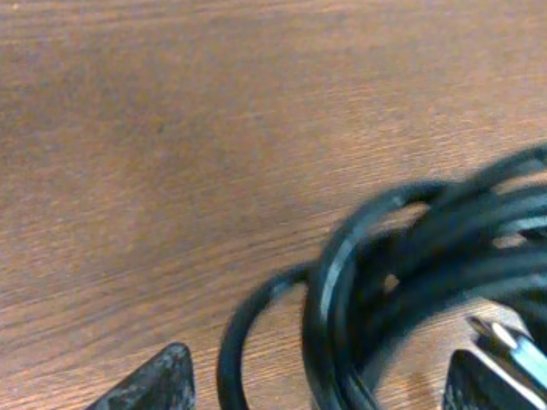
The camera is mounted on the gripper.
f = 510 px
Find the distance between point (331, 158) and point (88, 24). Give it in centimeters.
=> 15.4
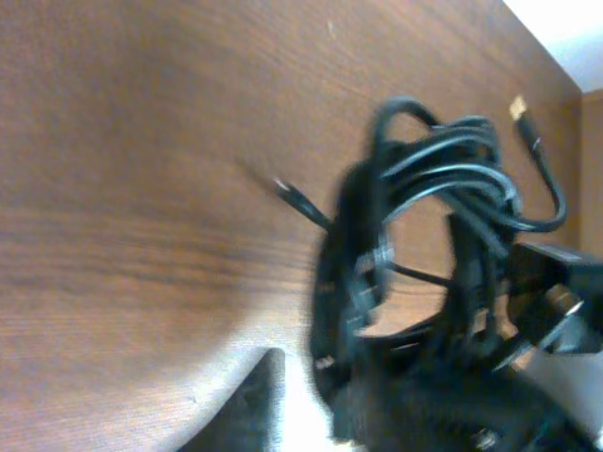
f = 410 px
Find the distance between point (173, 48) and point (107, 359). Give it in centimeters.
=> 18.9
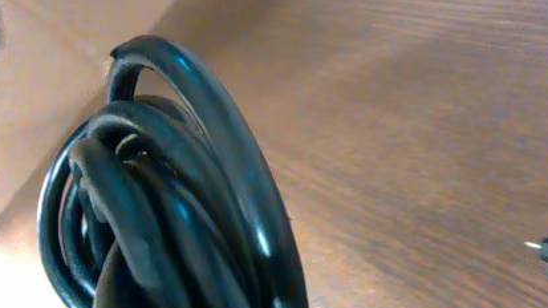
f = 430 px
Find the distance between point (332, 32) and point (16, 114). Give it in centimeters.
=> 56.7
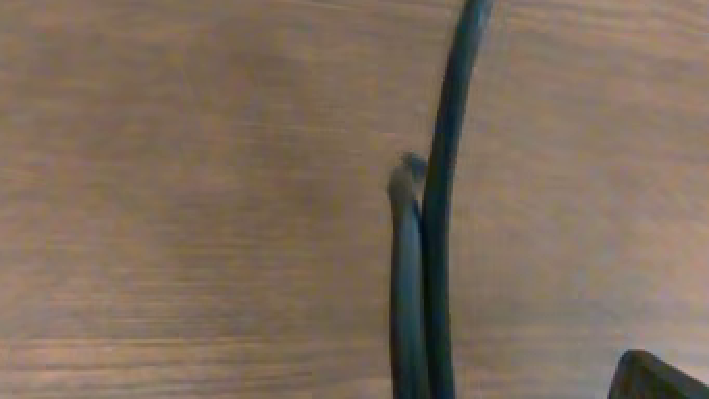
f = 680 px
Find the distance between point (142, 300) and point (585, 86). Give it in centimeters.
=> 21.2
